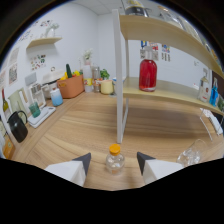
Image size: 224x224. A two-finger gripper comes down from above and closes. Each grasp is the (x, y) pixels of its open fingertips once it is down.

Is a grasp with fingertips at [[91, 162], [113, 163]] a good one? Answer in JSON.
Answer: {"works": false, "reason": "finger_hits_object"}

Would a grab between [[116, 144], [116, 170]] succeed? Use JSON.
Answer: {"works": true}

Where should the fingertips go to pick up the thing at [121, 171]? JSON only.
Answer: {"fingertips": [[100, 158], [130, 157]]}

